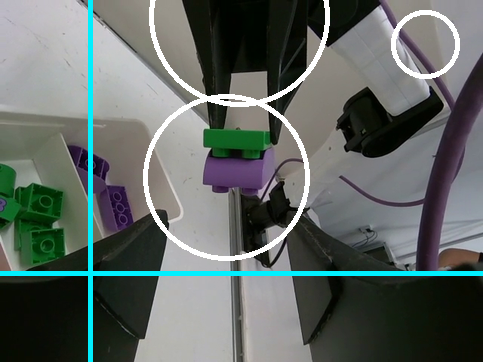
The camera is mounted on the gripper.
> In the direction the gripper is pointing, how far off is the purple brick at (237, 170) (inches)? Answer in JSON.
{"result_in": 0.7}
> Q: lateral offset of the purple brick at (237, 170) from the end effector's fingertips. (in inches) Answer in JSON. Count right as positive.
{"right_in": 0.2}
